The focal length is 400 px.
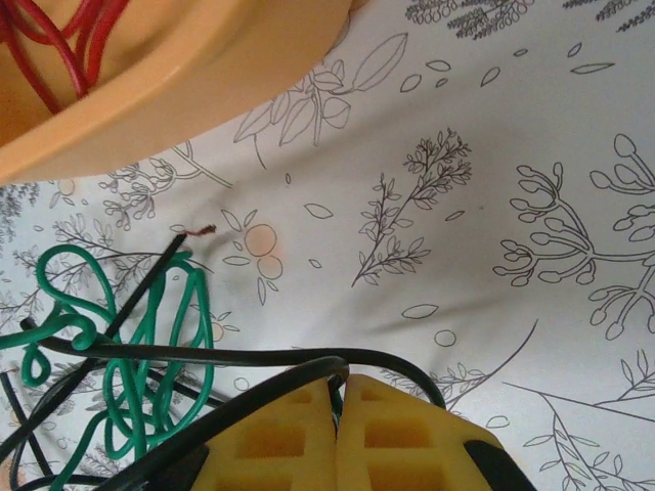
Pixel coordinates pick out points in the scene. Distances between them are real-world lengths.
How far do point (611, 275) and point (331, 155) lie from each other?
0.09 meters

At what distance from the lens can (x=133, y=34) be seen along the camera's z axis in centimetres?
13.9

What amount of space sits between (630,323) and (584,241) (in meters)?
0.03

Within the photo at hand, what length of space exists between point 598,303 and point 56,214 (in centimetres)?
20.3

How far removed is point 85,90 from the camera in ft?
0.37

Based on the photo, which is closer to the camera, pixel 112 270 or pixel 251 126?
pixel 251 126

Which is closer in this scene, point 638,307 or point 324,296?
point 638,307

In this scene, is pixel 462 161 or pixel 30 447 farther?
pixel 30 447

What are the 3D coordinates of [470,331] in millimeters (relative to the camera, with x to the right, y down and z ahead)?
(42, 26, 120)

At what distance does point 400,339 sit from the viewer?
0.13 meters

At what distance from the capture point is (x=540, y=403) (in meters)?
0.12

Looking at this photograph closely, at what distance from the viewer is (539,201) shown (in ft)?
0.35

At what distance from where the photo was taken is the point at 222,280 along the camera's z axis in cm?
14.8

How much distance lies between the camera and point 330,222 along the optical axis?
0.13 meters

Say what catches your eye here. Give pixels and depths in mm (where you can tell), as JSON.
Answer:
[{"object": "red cable", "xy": [72, 31]}, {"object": "orange bin", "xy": [184, 72], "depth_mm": 65}]

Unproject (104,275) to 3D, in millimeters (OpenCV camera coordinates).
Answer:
(-92, 12, 162)

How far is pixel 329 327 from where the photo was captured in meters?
0.14

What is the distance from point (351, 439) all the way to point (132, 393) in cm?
10.5
